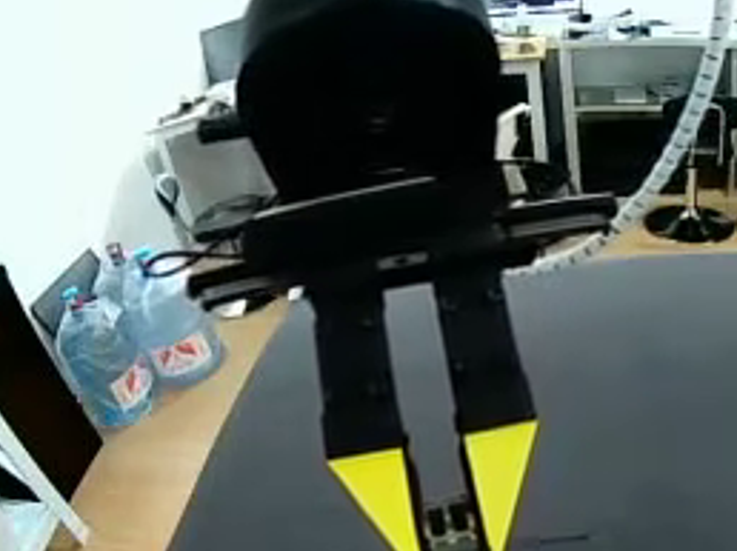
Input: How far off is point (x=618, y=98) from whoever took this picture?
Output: 2.50 m
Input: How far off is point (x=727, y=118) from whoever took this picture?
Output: 1.78 m
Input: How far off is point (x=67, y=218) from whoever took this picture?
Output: 2.28 m
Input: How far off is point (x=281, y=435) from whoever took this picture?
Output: 0.53 m
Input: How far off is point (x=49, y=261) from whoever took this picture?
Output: 2.19 m
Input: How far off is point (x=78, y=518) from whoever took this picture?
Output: 1.53 m
